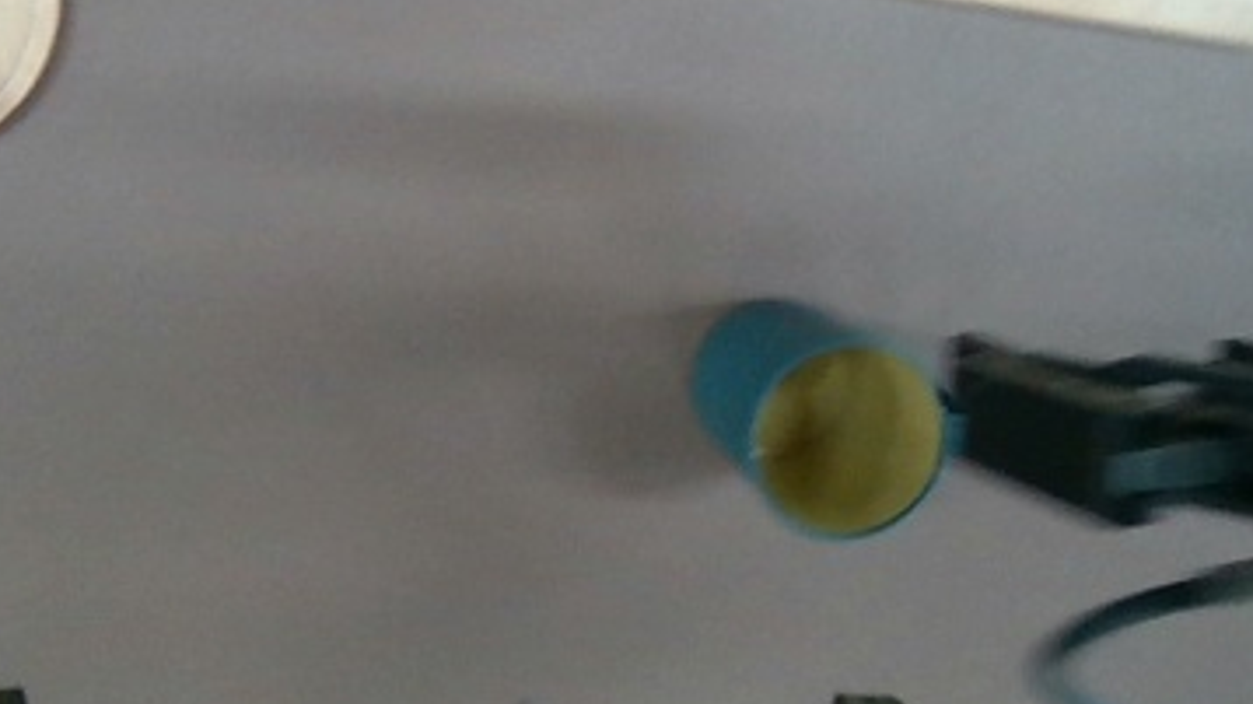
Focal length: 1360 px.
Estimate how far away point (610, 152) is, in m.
0.59
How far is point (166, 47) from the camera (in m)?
0.56
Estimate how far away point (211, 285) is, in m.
0.58
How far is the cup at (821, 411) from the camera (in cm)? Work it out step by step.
Actual size ≈ 11.6 cm
Opposite edges: (724, 315), (915, 505)
Size in pixels = √((915 - 724)² + (505 - 315)²) = 269 px
Depth = focal length · actual size / size in pixels = 1360 · 11.6 / 269 = 58.6 cm
